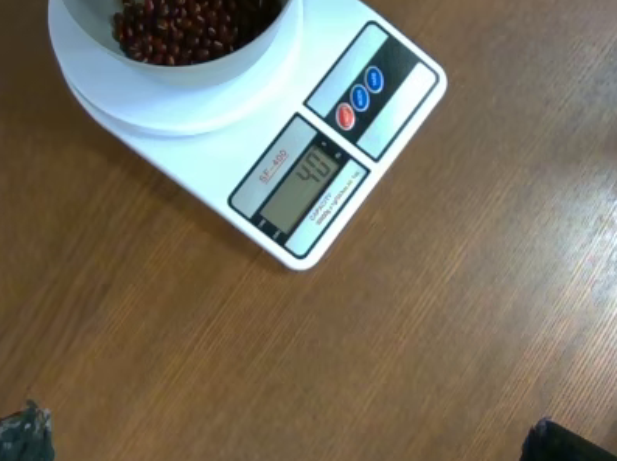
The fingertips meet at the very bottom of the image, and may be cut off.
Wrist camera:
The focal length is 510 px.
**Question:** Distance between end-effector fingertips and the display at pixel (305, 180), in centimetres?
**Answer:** 21.5 cm

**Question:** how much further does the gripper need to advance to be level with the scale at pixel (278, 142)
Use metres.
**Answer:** 0.224 m

